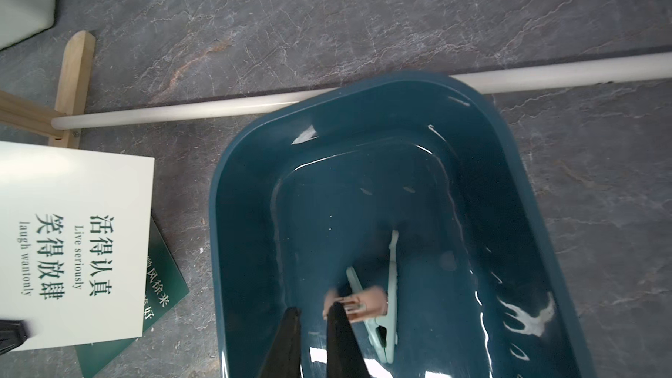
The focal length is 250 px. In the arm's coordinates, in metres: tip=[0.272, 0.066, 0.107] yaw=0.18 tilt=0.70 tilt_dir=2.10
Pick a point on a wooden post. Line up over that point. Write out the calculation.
Wooden post: pixel (73, 83)
Going straight down, the gripper lands at: (353, 285)
Error right in the image ≈ -0.326 m
Error up in the image ≈ 0.196 m
Image right, in the arm's axes = (cos(yaw), sin(yaw)) = (cos(0.18), sin(0.18)) = (0.984, 0.179)
Image up, in the arm's axes = (-sin(yaw), cos(yaw)) = (-0.179, 0.984)
Move = error right × image right + error up × image up = -0.326 × (0.984, 0.179) + 0.196 × (-0.179, 0.984) = (-0.356, 0.135) m
New position = tip + move = (0.272, 0.066) + (-0.356, 0.135) = (-0.084, 0.201) m
Distance to move = √((-0.356)² + 0.135²) = 0.381 m
Lined up already (within 0.02 m)? 0.381 ≥ 0.02, so no
